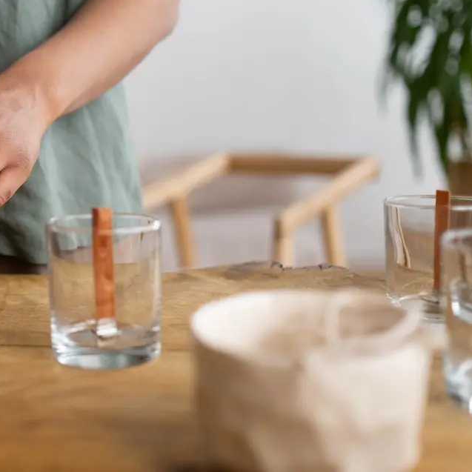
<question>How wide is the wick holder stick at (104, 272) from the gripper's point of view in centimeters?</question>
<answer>About 1.2 cm.</answer>
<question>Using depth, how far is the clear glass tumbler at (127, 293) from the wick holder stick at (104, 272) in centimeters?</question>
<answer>Somewhere around 2.1 cm.</answer>
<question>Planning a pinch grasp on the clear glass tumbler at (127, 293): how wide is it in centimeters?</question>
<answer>Somewhere near 7.1 cm.</answer>
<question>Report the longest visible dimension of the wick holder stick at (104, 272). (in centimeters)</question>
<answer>That's around 8.5 cm.</answer>
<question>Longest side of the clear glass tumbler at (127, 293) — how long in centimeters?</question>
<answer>I'd put the clear glass tumbler at (127, 293) at 10.1 cm.</answer>
